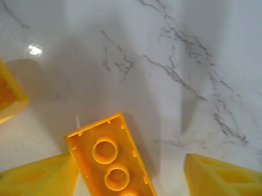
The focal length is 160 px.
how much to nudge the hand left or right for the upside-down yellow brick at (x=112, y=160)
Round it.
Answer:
Left by 1 cm
